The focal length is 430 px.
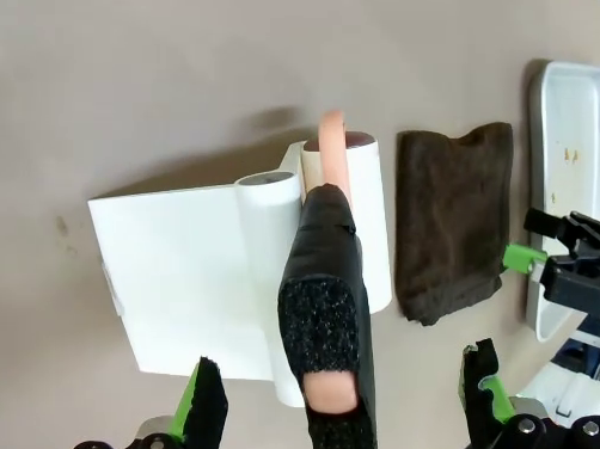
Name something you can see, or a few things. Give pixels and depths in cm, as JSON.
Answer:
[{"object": "white stand", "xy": [178, 288], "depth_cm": 20.2}]

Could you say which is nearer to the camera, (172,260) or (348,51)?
(172,260)

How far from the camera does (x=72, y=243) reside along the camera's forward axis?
0.20 m

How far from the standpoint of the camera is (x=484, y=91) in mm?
374

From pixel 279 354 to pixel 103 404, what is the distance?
4.82 inches

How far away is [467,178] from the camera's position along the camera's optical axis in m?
0.36

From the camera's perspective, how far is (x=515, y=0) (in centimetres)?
39.0

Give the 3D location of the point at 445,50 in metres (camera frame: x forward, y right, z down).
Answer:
(0.333, 0.123, -0.147)

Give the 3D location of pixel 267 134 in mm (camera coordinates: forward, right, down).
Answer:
(254, -20, -54)

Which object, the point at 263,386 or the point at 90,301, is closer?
the point at 90,301

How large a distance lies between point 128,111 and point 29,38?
0.216 feet

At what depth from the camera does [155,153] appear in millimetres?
219

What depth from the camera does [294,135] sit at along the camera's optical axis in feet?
0.87

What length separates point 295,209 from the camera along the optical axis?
0.17 meters

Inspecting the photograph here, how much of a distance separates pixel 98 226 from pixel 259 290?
9.3 centimetres

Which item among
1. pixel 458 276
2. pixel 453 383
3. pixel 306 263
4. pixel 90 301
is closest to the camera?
pixel 306 263

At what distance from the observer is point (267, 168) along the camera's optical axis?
0.26 meters

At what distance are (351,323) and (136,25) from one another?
0.613 feet
